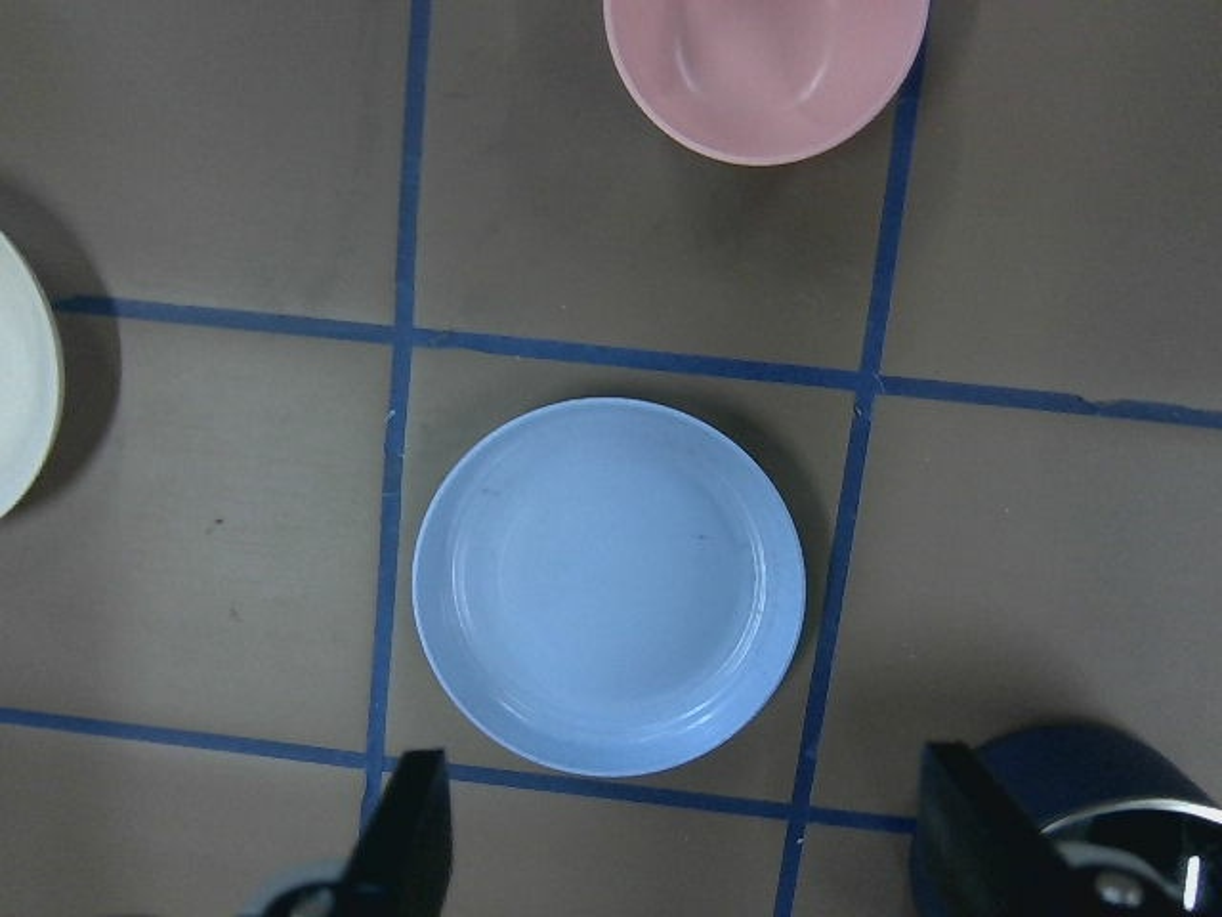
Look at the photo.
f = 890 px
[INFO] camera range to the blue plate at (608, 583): 48 cm
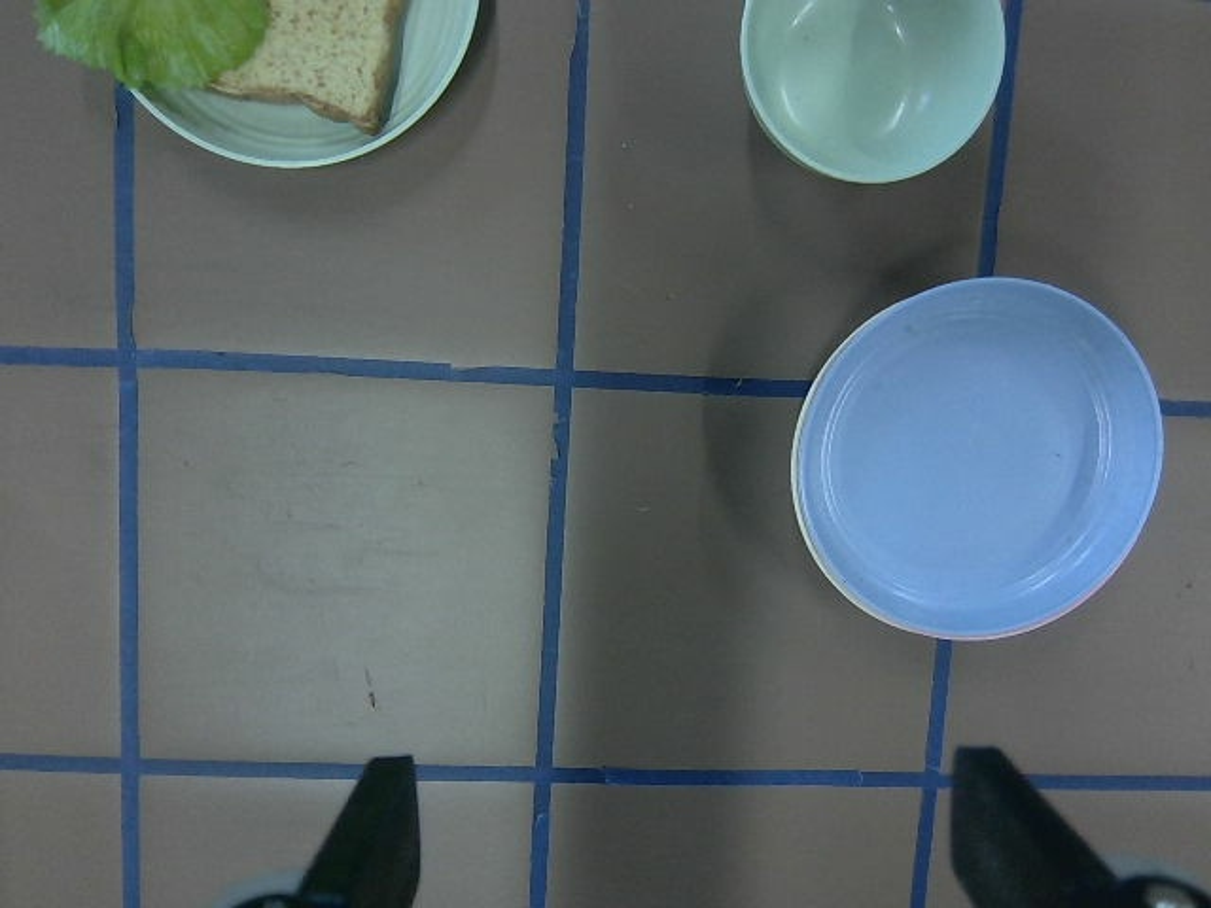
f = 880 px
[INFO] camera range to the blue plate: 52 cm
